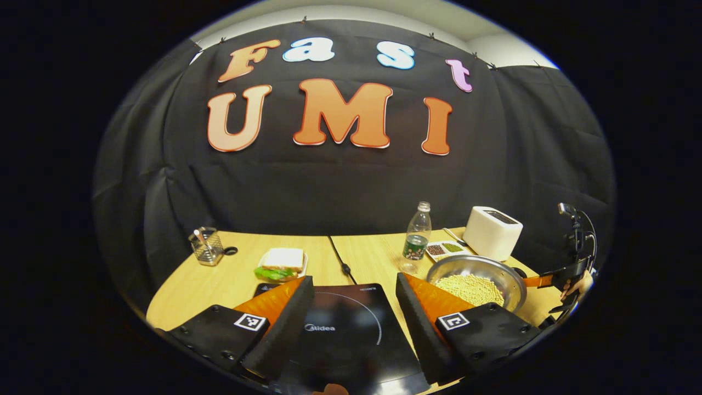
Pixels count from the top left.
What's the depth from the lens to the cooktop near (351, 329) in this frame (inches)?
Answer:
That's 8.1 inches.
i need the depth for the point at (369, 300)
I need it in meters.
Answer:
The depth is 0.278 meters.
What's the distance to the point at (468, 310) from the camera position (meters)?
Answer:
It's about 0.063 meters away.
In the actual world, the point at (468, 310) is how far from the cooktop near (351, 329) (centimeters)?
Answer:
It's about 22.5 centimeters.
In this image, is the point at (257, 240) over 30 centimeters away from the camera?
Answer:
Yes
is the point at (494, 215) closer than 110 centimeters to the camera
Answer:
Yes
